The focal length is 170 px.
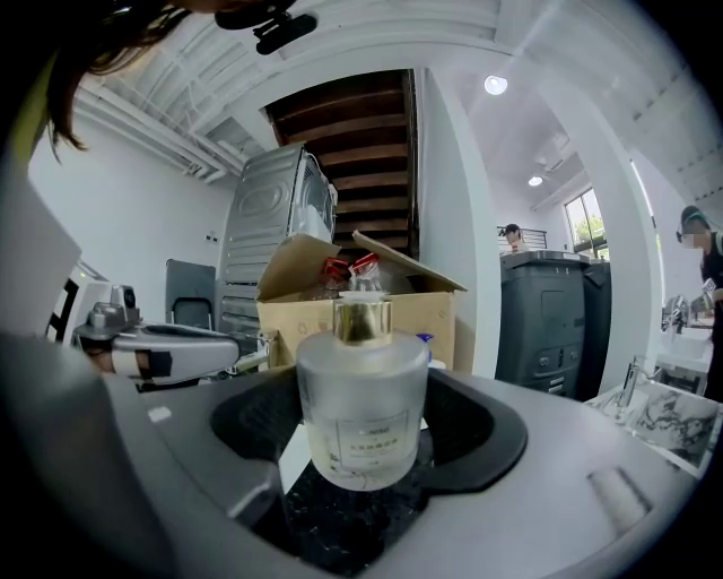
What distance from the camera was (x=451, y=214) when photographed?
80.4 centimetres

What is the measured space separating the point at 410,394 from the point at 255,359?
1.373 feet

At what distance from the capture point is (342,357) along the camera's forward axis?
0.204ft

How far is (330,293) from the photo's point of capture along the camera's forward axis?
0.710m

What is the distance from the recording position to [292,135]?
130.1cm

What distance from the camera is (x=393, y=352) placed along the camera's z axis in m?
0.065

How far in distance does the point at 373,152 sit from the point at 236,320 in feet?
5.714

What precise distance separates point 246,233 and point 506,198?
345.4 centimetres

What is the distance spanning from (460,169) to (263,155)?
1127mm

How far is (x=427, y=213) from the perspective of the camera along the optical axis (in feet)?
5.102

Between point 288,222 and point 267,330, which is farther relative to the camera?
point 288,222

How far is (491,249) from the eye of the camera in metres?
0.521

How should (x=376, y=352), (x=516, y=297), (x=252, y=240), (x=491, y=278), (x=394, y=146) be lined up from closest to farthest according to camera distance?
(x=376, y=352) < (x=491, y=278) < (x=516, y=297) < (x=252, y=240) < (x=394, y=146)

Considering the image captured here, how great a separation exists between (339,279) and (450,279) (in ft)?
1.766

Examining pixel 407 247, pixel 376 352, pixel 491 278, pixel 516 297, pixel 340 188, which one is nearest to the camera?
pixel 376 352

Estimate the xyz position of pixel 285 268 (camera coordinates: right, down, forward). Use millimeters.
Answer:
(-250, -56, 512)

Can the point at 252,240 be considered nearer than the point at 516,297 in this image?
No

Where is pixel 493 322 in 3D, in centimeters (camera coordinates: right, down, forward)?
(45.0, 12.8, 50.6)

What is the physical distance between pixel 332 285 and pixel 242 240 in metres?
0.592

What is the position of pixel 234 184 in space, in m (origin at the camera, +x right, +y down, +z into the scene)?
(-2.052, -1.607, 2.079)

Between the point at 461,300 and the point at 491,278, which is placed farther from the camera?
the point at 461,300

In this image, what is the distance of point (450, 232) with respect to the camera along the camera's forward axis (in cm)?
84.8

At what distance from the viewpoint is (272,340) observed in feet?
1.338
